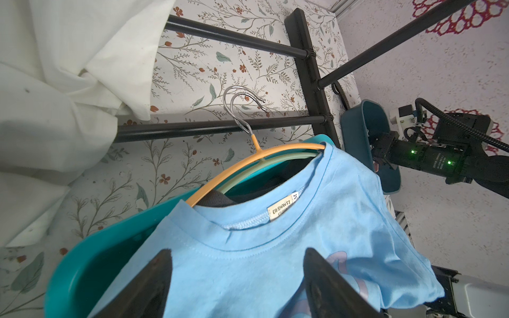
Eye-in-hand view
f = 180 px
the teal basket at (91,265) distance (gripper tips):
10.3 cm
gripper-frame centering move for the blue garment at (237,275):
Left by 0.4 cm and down by 6.3 cm
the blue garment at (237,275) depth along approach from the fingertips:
3.0 cm
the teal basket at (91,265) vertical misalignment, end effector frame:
Down by 2.4 cm
